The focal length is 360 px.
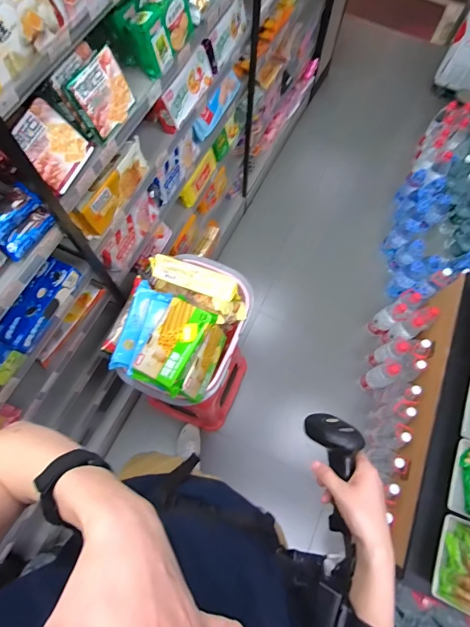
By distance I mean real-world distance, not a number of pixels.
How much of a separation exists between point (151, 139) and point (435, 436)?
1.293m

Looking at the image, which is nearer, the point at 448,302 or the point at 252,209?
the point at 448,302

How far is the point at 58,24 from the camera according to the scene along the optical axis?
578mm

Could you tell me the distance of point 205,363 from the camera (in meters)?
0.915

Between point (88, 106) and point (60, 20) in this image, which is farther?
point (88, 106)

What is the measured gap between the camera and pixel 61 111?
2.248 feet

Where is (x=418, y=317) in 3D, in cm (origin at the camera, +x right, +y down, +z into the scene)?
(72.9, 1.7, 142.0)

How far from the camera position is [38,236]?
0.671 meters

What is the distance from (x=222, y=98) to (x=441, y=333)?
3.961 feet

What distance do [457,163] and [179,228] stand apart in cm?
145.4

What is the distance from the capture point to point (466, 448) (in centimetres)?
113.3

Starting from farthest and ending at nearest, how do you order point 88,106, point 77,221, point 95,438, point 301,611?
point 95,438, point 77,221, point 88,106, point 301,611

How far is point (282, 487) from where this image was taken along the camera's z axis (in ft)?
6.602

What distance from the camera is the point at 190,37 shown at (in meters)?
0.837

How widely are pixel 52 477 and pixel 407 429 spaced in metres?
1.340

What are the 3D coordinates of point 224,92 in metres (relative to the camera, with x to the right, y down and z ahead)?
(-0.035, -0.734, 1.186)

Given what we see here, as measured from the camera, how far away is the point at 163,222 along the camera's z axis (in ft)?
3.903

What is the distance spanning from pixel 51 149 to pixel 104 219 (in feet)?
0.653

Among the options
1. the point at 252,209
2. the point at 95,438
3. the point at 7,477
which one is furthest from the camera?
the point at 252,209

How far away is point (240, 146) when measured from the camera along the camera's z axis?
1.537 meters

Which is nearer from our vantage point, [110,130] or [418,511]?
[110,130]

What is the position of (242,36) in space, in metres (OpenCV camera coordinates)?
(0.022, -0.867, 1.117)

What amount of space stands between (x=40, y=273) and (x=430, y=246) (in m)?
1.943
